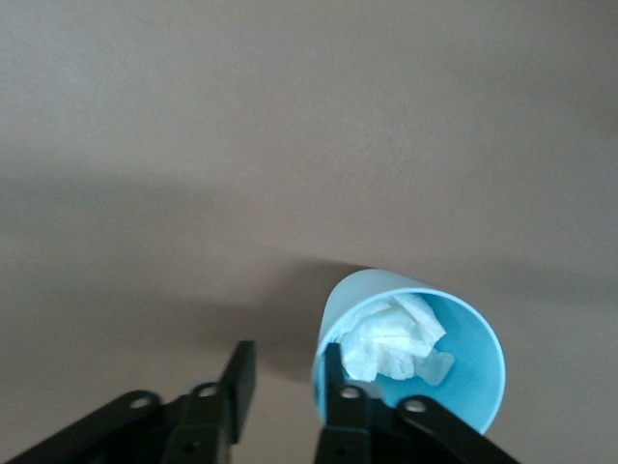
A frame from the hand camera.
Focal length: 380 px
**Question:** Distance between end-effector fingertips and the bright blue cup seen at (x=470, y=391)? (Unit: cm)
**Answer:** 8.5

